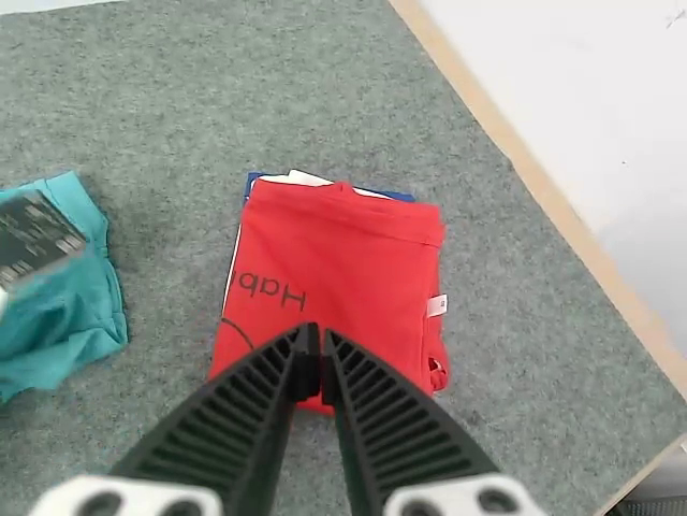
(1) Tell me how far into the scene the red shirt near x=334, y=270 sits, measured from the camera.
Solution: ~35.1 centimetres.
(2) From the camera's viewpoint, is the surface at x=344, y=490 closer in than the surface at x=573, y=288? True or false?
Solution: True.
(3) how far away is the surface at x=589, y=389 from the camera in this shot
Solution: ~41.8 centimetres.
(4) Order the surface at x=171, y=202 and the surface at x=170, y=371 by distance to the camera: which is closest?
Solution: The surface at x=170, y=371.
